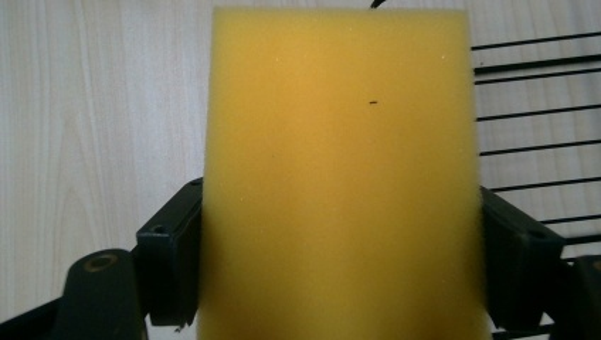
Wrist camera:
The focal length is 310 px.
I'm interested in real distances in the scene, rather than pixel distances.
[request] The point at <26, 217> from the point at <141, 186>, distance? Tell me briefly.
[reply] approx 6.9 centimeters
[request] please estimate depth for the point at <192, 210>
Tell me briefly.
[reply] 7.3 centimeters.
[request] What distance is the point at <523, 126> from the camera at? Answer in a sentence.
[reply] I'd say 18.1 centimeters.
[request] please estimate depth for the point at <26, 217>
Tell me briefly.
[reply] Approximately 17.8 centimeters.
